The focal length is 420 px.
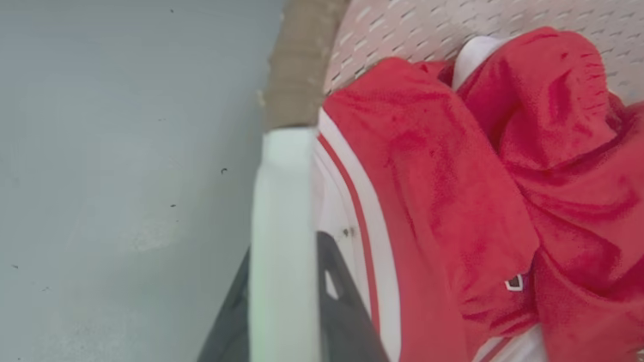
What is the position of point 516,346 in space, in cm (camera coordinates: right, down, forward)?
(10.9, 9.3, 23.3)

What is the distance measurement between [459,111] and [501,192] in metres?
0.04

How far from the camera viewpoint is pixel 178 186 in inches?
8.27

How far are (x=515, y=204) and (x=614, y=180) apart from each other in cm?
5.1

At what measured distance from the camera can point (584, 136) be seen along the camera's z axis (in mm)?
203

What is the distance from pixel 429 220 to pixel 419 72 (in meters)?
0.07

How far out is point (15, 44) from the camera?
0.662 feet

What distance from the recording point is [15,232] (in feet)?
0.64

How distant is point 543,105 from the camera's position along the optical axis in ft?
0.66

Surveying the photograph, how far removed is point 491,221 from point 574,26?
0.339 ft

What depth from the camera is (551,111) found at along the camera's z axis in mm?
204

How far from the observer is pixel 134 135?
21.1 cm

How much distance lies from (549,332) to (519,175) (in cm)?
8.9

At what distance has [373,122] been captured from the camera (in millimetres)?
222

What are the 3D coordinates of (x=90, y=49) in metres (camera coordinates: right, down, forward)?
(-0.115, -0.066, 0.210)

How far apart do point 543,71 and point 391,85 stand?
6.8 centimetres

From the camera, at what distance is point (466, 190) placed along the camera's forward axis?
0.21 metres

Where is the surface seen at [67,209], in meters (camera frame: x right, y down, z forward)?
(-0.124, 0.014, 0.200)
